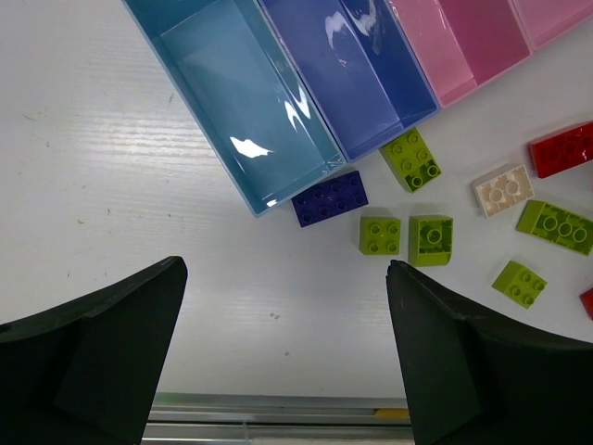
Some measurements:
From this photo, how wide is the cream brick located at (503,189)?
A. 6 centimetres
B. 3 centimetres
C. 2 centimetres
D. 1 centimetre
B
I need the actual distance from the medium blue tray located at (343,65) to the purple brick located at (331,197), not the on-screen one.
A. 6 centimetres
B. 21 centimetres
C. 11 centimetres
C
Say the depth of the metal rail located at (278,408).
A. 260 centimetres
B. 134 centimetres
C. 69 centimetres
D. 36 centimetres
D
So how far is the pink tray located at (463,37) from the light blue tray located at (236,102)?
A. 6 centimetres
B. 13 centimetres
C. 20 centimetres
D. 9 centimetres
C
